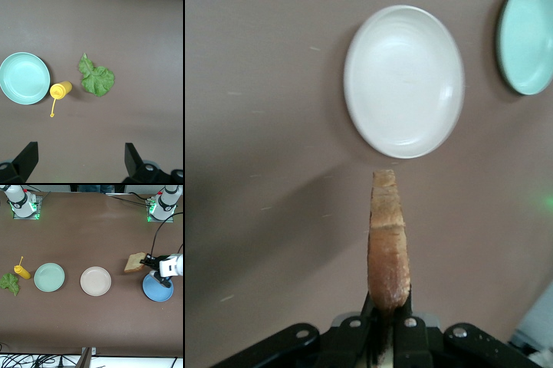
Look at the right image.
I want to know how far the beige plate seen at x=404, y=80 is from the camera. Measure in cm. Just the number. 43.0
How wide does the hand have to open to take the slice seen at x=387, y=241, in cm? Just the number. 1.7
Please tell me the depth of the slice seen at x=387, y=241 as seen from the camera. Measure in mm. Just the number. 131
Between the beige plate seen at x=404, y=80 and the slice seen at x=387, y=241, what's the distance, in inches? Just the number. 13.7
